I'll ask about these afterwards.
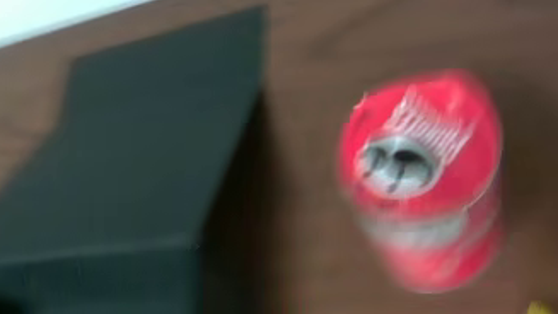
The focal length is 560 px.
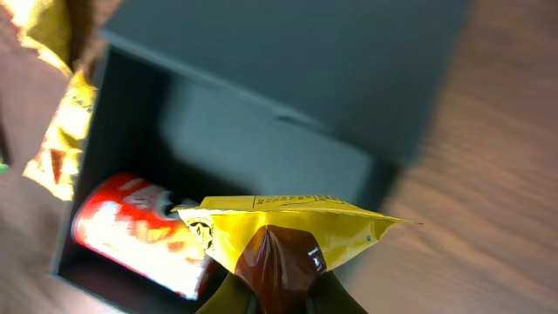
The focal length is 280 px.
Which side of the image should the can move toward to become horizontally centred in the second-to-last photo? left
